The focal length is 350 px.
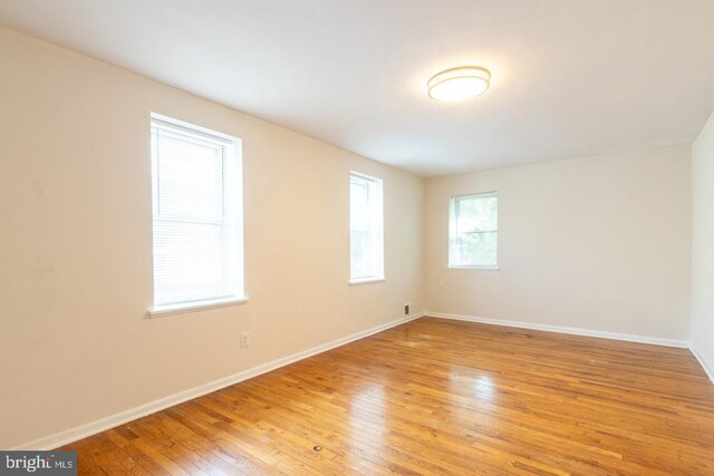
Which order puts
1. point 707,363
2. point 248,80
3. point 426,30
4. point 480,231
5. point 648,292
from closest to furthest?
point 426,30 < point 248,80 < point 707,363 < point 648,292 < point 480,231

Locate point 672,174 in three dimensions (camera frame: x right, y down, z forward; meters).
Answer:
(3.76, -0.76, 4.18)

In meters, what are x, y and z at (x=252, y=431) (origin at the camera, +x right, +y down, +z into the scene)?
(-0.67, 1.25, 2.26)

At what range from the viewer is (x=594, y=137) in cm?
389

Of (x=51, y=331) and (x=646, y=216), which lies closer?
(x=51, y=331)

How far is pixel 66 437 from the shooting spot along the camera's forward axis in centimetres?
213

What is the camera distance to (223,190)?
318 centimetres

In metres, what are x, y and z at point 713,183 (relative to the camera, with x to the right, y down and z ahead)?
(3.17, -0.49, 3.11)

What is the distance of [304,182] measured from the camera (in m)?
3.83

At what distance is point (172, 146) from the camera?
281 cm

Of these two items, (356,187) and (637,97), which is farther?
(356,187)

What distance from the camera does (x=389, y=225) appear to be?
528 centimetres

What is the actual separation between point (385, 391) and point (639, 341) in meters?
3.60

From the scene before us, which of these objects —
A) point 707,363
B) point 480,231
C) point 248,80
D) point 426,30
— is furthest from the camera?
point 480,231

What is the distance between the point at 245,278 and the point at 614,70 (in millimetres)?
3269

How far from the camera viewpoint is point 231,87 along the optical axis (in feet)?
8.89

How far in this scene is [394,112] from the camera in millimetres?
3189

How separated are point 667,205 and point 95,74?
19.1ft

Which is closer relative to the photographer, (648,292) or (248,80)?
(248,80)

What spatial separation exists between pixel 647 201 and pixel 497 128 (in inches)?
92.4

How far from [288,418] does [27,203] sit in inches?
81.9

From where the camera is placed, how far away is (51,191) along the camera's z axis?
6.94ft

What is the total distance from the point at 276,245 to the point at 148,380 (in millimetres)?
1532
